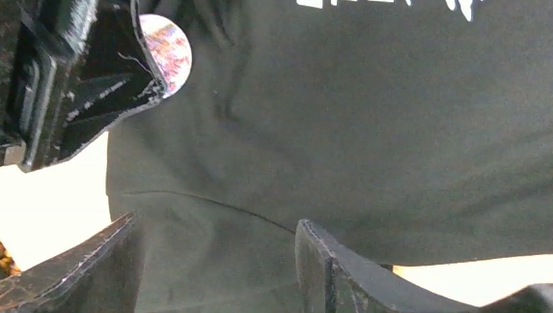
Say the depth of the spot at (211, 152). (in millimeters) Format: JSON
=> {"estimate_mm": 222}
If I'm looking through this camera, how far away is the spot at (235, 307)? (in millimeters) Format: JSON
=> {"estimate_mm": 212}
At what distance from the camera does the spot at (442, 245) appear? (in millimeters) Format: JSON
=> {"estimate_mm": 191}
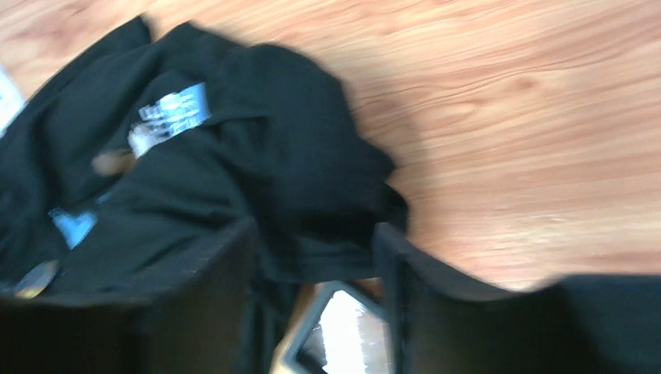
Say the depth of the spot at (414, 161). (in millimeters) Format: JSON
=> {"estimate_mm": 225}
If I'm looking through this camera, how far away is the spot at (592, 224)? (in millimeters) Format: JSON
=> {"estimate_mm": 189}
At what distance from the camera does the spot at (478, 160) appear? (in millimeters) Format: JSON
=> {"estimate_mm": 212}
